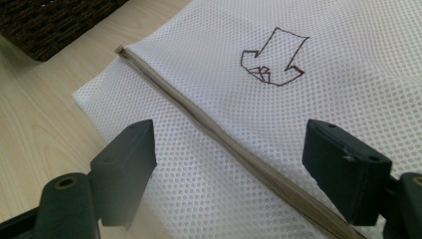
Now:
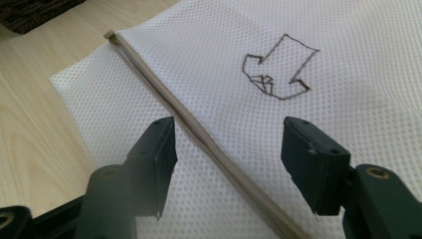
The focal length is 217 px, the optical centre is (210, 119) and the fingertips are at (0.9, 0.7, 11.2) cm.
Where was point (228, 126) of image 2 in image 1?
[232, 113]
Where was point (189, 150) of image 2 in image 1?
[199, 139]
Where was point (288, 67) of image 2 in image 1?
[282, 56]
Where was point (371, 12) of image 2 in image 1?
out of view
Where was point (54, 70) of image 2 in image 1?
[74, 87]
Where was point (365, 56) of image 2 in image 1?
[353, 36]
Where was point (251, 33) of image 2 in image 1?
[245, 31]
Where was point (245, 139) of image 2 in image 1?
[248, 123]
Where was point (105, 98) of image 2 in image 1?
[121, 104]
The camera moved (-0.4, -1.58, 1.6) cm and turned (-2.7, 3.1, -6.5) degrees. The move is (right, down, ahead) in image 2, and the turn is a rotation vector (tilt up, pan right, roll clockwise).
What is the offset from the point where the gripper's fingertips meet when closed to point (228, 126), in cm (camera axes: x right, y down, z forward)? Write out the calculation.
Same point in image 1: (232, 113)
Lens distortion: small
Corrected for the turn = (232, 113) rotated by (2.7, -3.1, 6.5) degrees = (221, 105)
Disparity in y = 105 - 126 = -21 px
Pixels from centre = 105 - 119 = -14 px
Depth = (focal length × move down - pixels from centre × move ahead) / disparity = (217 × (-1.58) - (-14) × 1.6) / (-21) = (-342.86 - (-22.4)) / (-21) = -320.46 / (-21) = 15.3 cm
Right of the camera = (x - centre x) × depth / focal length = (228 - 210) × 15.3 / 217 = 1.3 cm
Down from the camera = (y - centre y) × depth / focal length = (126 - 119) × 15.3 / 217 = 0.5 cm
Offset = (right, down, depth) - fingertips = (1.3, 0.5, 15.3) - (0.9, 0.7, 11.2) = (0.4, -0.2, 4.1) cm
Between the fingers? no
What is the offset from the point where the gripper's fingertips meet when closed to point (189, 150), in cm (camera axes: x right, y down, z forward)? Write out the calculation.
Same point in image 1: (199, 139)
Lens distortion: small
Corrected for the turn = (199, 139) rotated by (2.7, -3.1, 6.5) degrees = (186, 127)
Disparity in y = 127 - 150 = -23 px
Pixels from centre = 127 - 119 = 8 px
Depth = (focal length × move down - pixels from centre × move ahead) / disparity = (217 × (-1.58) - 8 × 1.6) / (-23) = (-342.86 - 12.8) / (-23) = -355.66 / (-23) = 15.5 cm
Right of the camera = (x - centre x) × depth / focal length = (189 - 210) × 15.5 / 217 = -1.5 cm
Down from the camera = (y - centre y) × depth / focal length = (150 - 119) × 15.5 / 217 = 2.2 cm
Offset = (right, down, depth) - fingertips = (-1.5, 2.2, 15.5) - (0.9, 0.7, 11.2) = (-2.4, 1.5, 4.3) cm
Between the fingers? no
